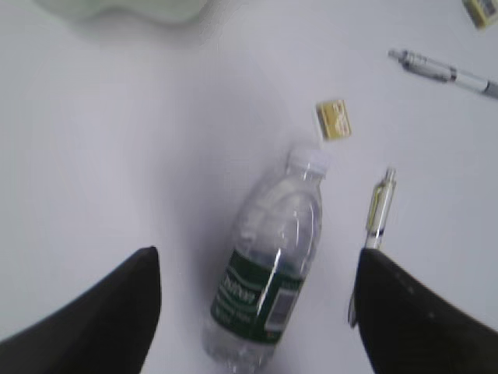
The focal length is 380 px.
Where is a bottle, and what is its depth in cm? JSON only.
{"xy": [277, 227], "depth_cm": 27.4}
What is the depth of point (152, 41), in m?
0.295
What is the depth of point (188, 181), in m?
0.309
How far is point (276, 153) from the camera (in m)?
0.319
